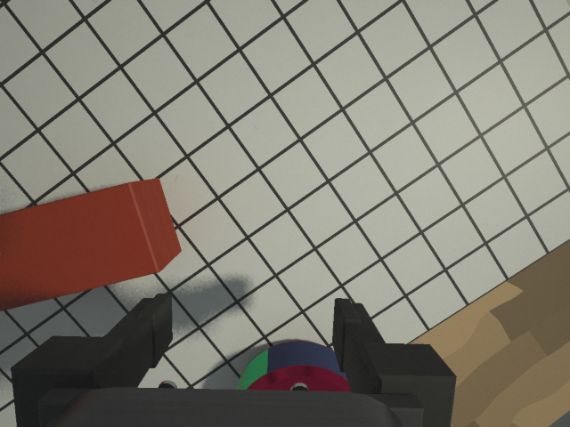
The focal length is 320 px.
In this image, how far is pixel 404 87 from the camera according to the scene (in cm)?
19.6

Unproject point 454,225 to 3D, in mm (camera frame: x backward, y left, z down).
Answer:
(-211, -112, 8)

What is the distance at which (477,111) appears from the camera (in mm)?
200

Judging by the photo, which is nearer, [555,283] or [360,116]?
[360,116]

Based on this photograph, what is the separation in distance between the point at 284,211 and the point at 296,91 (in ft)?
0.243

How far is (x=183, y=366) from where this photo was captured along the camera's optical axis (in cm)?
22.1

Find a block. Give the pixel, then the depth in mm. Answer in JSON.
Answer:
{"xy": [85, 243], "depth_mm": 162}

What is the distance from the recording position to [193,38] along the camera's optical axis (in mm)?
188

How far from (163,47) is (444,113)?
175mm

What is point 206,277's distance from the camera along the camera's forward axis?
0.693ft

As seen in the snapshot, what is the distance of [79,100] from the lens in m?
0.191

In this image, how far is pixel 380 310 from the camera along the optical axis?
0.219 m

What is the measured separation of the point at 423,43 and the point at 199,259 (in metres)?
0.192

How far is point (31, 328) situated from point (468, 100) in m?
0.318

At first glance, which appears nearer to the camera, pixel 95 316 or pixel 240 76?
pixel 240 76

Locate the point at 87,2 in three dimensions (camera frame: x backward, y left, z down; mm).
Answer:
(-183, 112, -121)

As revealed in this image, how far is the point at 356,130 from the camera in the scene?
7.84 inches

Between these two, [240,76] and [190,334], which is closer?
[240,76]
